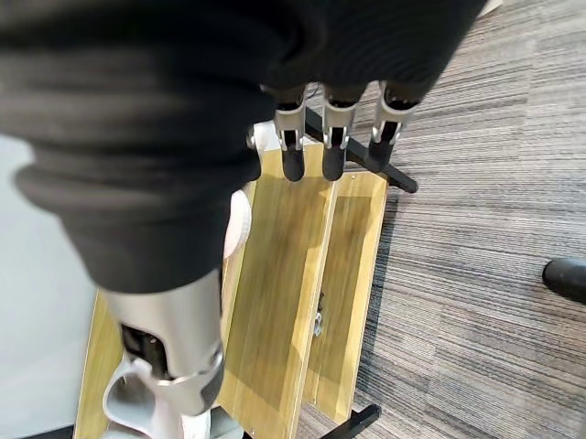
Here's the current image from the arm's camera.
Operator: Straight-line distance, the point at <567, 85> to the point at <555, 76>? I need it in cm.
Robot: 2.7
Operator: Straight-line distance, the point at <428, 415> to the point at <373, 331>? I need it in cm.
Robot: 18.3
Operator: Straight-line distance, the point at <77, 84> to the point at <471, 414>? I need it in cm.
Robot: 70.5
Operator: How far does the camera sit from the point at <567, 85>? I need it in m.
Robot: 0.480
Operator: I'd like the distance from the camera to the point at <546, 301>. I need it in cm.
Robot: 47.2
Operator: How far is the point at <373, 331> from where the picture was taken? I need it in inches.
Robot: 26.1
